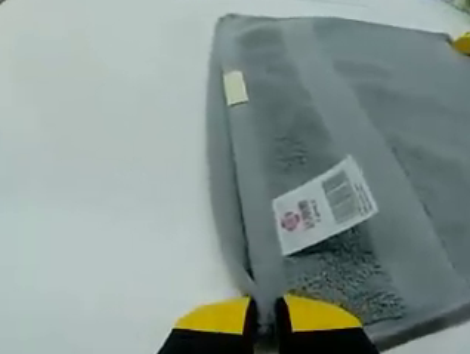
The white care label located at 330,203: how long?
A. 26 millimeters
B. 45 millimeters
B
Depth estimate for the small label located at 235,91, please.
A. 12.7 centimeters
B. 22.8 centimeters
B
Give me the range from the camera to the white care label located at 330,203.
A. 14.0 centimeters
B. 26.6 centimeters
A
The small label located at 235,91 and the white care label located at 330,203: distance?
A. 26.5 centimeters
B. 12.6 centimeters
B
